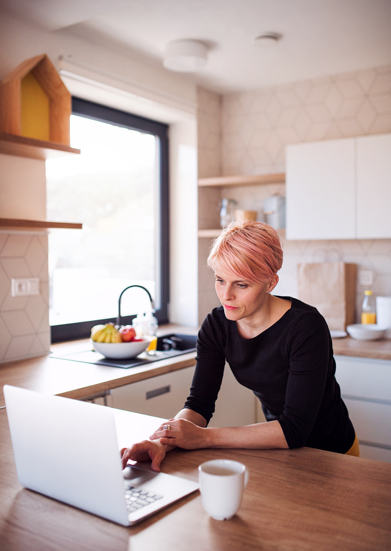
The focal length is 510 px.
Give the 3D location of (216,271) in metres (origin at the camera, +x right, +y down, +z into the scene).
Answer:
(0.06, -0.01, 1.44)

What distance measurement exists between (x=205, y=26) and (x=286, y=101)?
109cm

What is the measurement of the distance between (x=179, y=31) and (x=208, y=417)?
1.98 metres

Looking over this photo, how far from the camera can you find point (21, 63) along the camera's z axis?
2.25 meters

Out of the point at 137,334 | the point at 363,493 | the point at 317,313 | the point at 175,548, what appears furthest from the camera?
the point at 137,334

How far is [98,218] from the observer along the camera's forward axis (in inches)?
125

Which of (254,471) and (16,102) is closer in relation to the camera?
(254,471)

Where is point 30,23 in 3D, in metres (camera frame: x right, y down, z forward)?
(-0.76, -1.16, 2.37)

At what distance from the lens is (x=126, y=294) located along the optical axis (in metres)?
3.40

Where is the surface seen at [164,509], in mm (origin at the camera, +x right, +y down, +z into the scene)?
(-58, 440, 967)

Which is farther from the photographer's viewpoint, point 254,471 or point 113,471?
point 254,471

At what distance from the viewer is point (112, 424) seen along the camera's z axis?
0.89m

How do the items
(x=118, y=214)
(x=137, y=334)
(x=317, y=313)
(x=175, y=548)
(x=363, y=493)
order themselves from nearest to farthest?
(x=175, y=548) → (x=363, y=493) → (x=317, y=313) → (x=137, y=334) → (x=118, y=214)

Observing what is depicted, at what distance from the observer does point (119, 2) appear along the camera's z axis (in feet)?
7.00

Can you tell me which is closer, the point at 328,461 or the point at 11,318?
the point at 328,461

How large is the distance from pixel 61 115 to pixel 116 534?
192 cm

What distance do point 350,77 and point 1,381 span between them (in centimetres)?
269

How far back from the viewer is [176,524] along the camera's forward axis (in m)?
0.91

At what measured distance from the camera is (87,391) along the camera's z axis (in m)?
1.95

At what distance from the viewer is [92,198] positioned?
10.2ft

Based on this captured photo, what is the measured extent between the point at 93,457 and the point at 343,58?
2817 mm

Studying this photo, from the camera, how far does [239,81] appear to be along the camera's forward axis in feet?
11.3

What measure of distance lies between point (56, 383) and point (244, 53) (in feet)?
6.86
